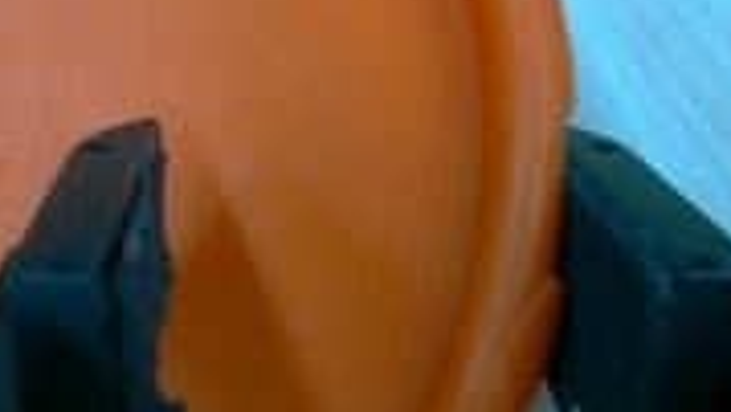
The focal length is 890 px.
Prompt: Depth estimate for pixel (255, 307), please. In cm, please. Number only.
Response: 9.5

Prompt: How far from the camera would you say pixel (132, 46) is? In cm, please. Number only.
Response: 10.8

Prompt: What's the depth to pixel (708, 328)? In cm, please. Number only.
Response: 7.0

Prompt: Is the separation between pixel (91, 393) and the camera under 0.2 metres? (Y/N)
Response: Y

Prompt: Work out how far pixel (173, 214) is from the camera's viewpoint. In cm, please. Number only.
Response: 9.9

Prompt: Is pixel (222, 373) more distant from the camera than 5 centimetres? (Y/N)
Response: Y

